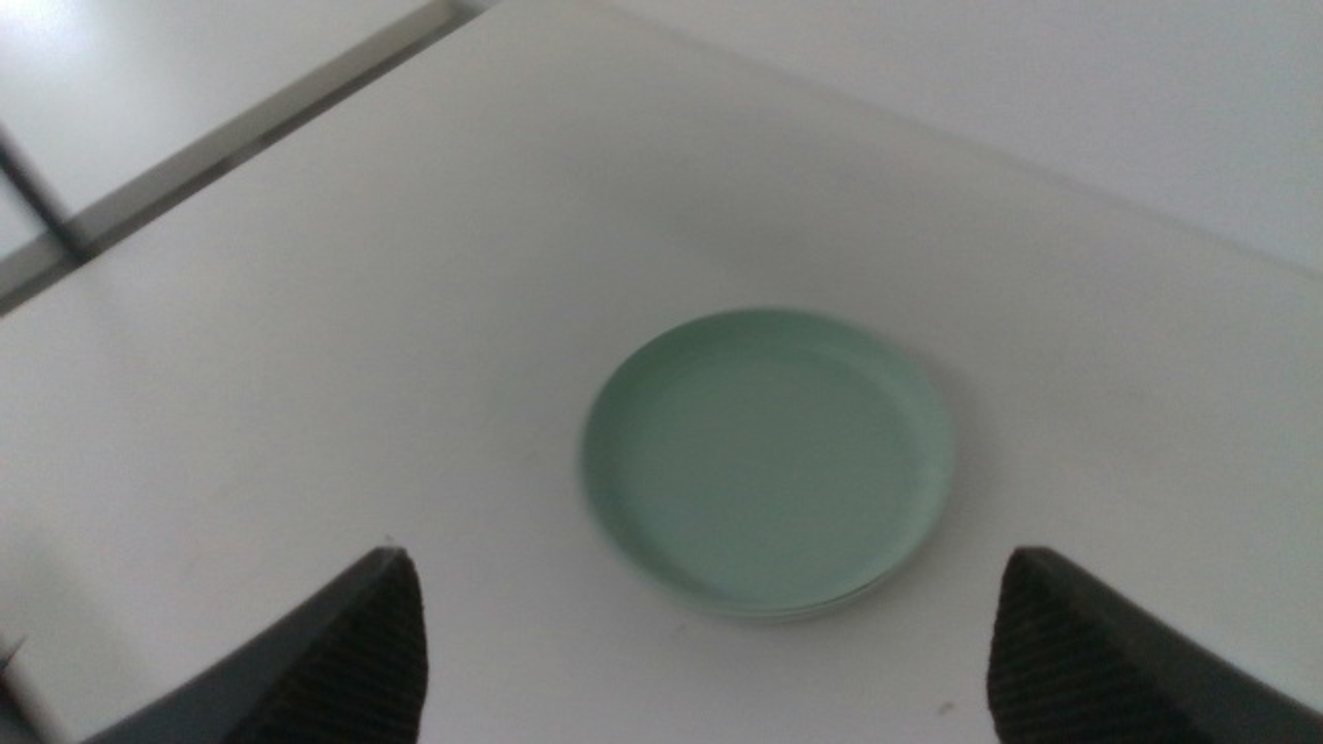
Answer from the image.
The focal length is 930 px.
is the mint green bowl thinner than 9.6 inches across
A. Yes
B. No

A

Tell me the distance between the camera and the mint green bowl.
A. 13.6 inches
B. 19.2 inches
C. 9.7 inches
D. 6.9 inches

B

